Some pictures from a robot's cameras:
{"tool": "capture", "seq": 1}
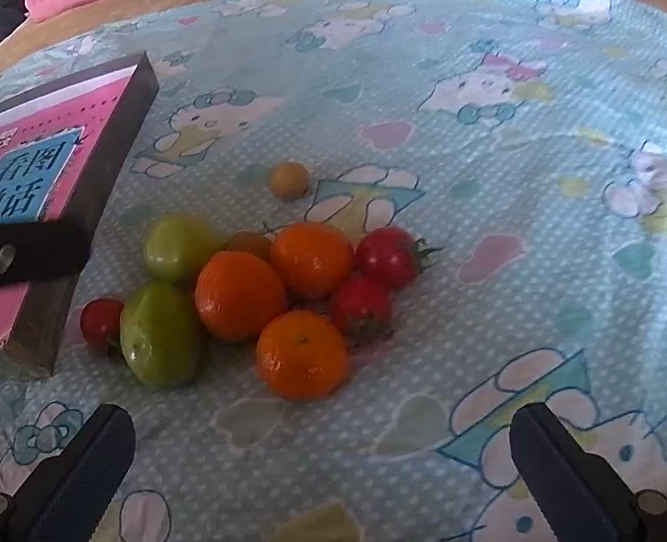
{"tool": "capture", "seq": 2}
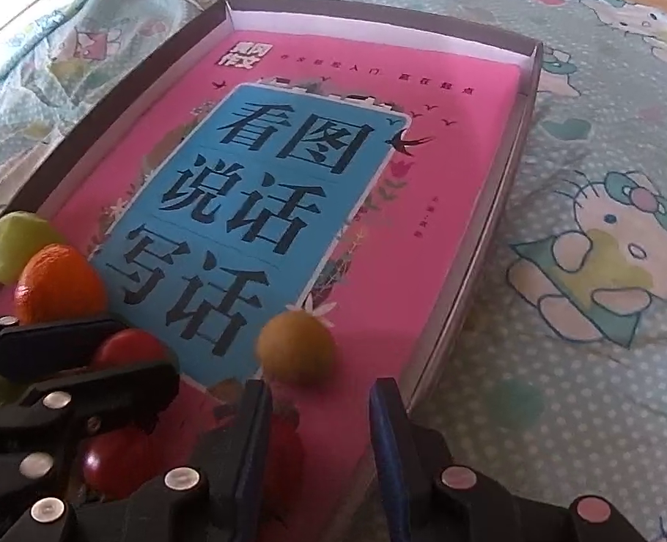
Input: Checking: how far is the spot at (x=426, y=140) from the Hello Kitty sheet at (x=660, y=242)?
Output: 5.0 in
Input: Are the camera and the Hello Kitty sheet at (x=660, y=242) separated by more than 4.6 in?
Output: Yes
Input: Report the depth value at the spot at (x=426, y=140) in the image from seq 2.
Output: 8.4 in
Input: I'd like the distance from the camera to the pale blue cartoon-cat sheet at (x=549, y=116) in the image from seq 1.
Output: 10.8 in
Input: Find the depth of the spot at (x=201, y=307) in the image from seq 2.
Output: 7.2 in
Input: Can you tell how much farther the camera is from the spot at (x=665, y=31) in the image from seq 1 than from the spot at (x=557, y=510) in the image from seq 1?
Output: 10.0 in
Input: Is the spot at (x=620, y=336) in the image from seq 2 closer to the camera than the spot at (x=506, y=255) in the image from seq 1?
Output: Yes
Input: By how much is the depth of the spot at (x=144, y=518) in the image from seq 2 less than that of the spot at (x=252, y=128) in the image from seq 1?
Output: 9.3 in
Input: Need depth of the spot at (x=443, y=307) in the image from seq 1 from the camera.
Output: 8.0 in
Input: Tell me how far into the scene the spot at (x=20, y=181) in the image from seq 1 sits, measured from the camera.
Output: 12.4 in
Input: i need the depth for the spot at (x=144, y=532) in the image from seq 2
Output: 2.4 in
